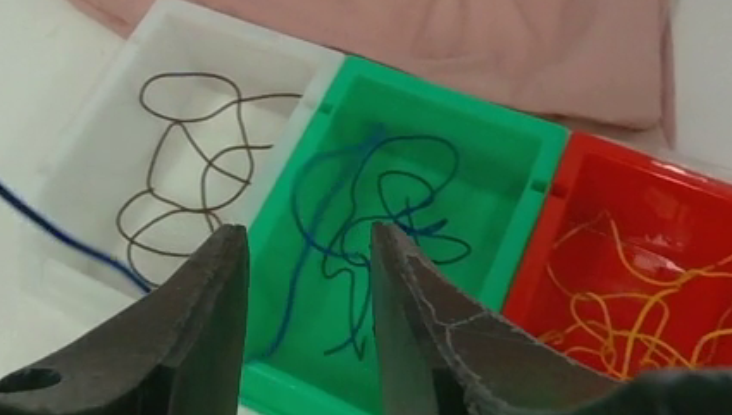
### Given pixel (28, 245) and pixel (672, 81), return the one farther from the camera.
pixel (672, 81)

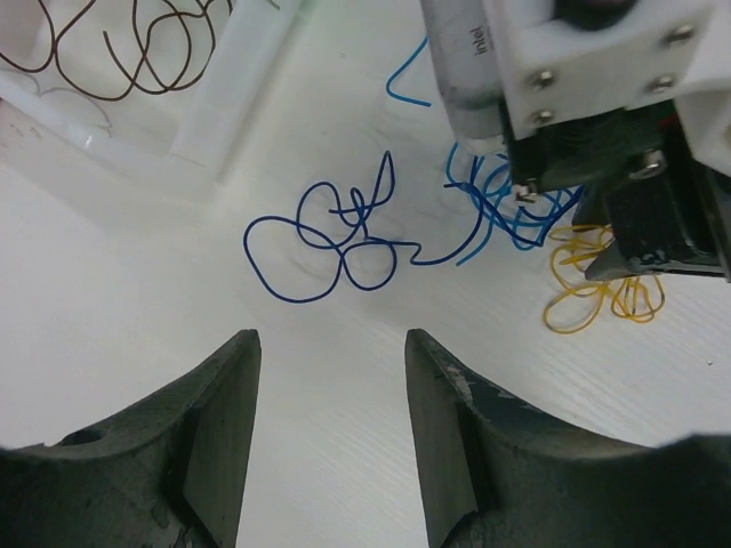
### Given pixel (288, 67) and pixel (701, 79), return the one farther from the camera.
pixel (288, 67)

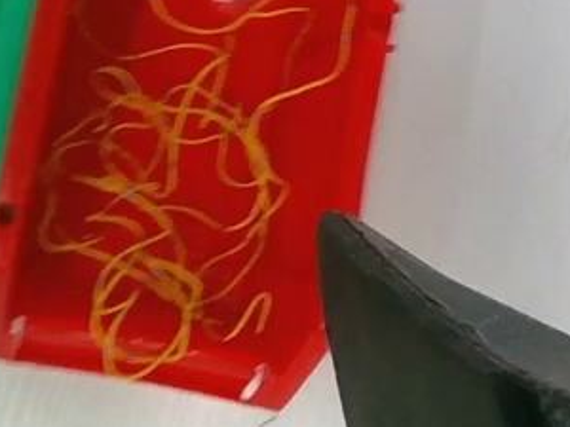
### Given pixel (538, 283) and pixel (384, 308), return the one farther from the camera.
pixel (538, 283)

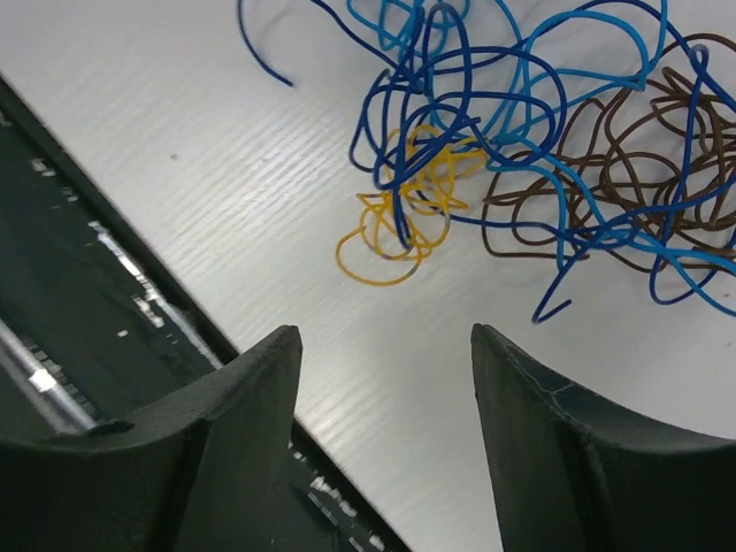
### Given pixel (50, 334) and pixel (189, 401), return the one farther from the camera.
pixel (50, 334)

